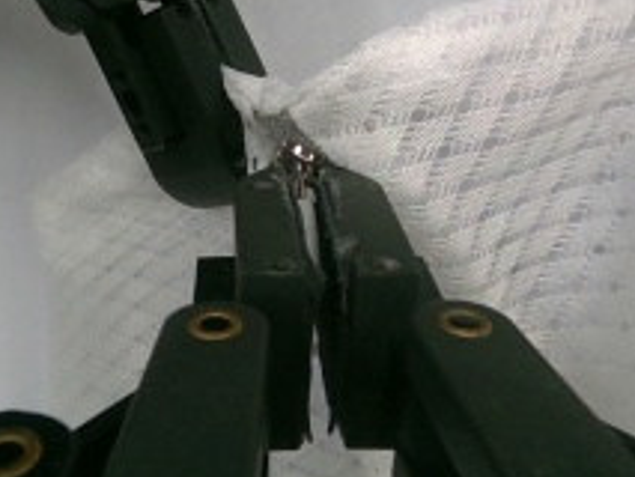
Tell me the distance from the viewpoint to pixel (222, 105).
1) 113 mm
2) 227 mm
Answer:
1
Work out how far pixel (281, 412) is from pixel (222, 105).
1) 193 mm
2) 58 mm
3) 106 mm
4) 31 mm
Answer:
2
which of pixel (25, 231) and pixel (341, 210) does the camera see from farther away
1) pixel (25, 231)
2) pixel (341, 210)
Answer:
1
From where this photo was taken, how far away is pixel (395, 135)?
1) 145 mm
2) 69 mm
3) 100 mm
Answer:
3
